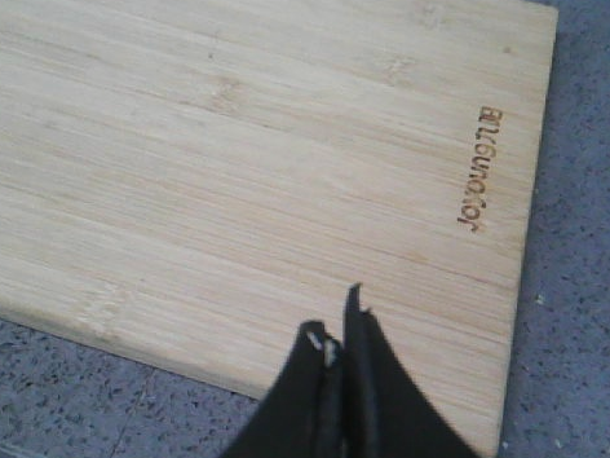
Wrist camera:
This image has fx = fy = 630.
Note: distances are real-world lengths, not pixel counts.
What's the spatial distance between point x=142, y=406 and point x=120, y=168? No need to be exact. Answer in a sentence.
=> The Euclidean distance from point x=142, y=406 to point x=120, y=168 measures 10cm.
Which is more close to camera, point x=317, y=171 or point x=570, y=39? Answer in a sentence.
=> Of the two, point x=317, y=171 and point x=570, y=39, the one nearest the camera is point x=317, y=171.
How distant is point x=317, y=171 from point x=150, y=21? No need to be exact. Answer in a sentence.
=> The distance from point x=150, y=21 to point x=317, y=171 is 12cm.
